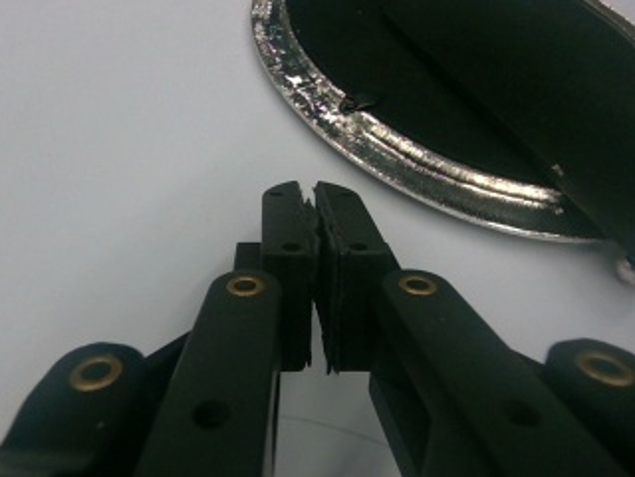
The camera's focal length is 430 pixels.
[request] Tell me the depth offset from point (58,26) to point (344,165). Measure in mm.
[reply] -32 mm
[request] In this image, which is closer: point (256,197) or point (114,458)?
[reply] point (114,458)
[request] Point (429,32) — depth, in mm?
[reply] 159 mm
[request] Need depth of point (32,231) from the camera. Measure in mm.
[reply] 124 mm
